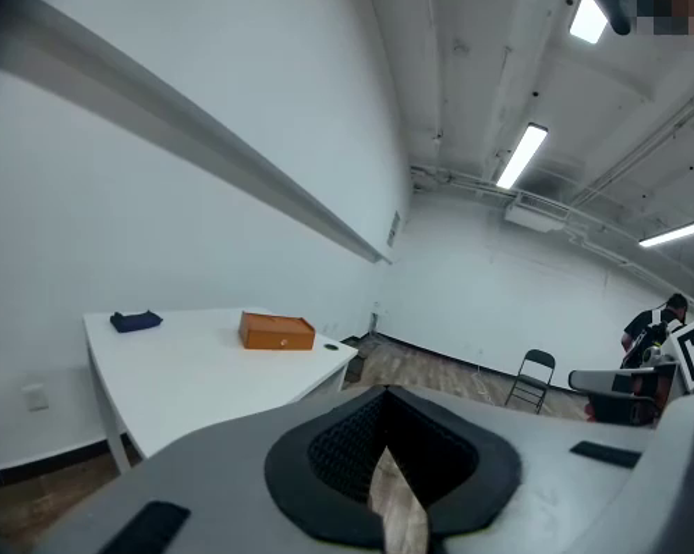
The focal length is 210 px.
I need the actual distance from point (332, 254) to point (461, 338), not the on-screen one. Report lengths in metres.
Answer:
2.80
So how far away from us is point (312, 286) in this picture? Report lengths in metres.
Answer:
1.92
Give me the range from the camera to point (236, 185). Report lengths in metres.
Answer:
1.00
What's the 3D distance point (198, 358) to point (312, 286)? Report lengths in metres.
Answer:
1.44
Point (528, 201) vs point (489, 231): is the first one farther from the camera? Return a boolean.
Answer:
false
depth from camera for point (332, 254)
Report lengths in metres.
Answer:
2.08
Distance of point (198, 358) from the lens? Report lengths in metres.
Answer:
0.49
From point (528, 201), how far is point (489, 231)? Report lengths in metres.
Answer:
0.93
